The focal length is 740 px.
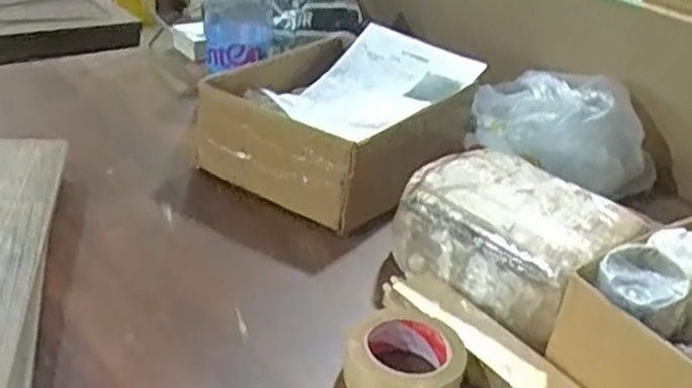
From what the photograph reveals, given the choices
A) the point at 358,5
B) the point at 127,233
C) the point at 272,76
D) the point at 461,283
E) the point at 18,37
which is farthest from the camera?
the point at 18,37

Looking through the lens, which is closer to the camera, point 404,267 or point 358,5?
point 404,267

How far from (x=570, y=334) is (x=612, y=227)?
0.152 m

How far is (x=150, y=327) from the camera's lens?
701mm

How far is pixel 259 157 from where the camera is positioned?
0.869 m

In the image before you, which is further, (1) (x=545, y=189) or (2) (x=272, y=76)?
(2) (x=272, y=76)

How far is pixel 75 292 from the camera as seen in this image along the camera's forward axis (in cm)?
71.0

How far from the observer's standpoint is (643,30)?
0.935 m

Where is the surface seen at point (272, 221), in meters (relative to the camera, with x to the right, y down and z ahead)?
(-0.089, 0.034, 0.894)

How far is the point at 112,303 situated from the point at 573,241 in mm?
452

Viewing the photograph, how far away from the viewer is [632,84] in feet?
3.105

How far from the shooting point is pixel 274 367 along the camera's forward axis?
686 millimetres

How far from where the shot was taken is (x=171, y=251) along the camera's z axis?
2.722ft

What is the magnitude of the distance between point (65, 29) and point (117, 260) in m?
1.060

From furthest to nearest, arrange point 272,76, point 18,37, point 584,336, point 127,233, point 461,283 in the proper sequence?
point 18,37 → point 272,76 → point 127,233 → point 461,283 → point 584,336

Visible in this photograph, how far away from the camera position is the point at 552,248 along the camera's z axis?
0.717 m

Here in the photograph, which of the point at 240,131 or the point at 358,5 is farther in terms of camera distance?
the point at 358,5

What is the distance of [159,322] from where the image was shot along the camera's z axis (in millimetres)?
709

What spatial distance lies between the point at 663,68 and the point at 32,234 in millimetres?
771

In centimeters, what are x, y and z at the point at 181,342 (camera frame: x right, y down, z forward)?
(-15.6, 14.1, 70.3)

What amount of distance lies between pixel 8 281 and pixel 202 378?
0.648ft

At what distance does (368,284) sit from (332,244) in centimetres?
9.0

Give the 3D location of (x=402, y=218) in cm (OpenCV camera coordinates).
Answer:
(6.0, 2.6, 78.4)
